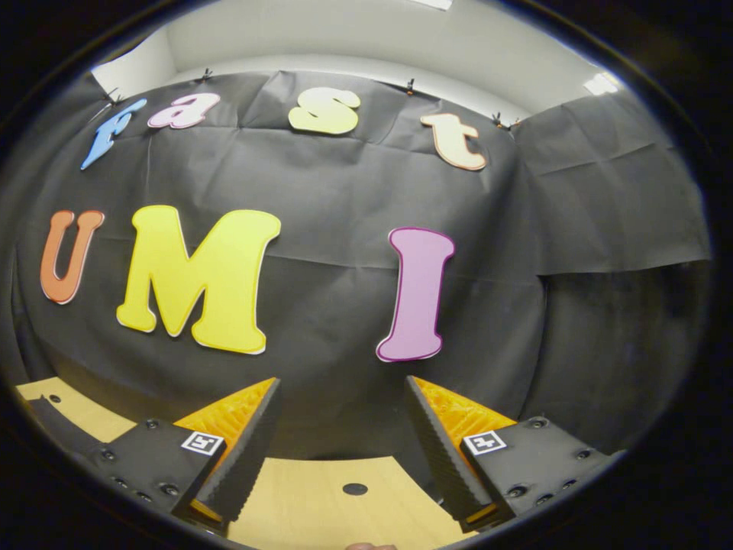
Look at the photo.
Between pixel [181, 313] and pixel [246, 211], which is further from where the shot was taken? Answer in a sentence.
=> Of pixel [246, 211] and pixel [181, 313], the camera is farther from pixel [246, 211].
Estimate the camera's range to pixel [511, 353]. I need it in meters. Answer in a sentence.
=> From the look of it, pixel [511, 353] is 0.502 m from the camera.
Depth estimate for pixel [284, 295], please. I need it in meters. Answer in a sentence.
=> The distance from the camera to pixel [284, 295] is 0.399 m.
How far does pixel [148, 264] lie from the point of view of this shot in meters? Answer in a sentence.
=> The depth of pixel [148, 264] is 0.322 m.
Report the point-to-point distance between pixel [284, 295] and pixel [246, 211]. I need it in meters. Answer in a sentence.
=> The straight-line distance between pixel [284, 295] and pixel [246, 211] is 0.196 m.
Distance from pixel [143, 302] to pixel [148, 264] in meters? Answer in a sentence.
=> Taking depth into account, pixel [148, 264] and pixel [143, 302] are 0.085 m apart.
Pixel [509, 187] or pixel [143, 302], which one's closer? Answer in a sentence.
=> Comparing pixel [143, 302] with pixel [509, 187], the nearer to the camera is pixel [143, 302].
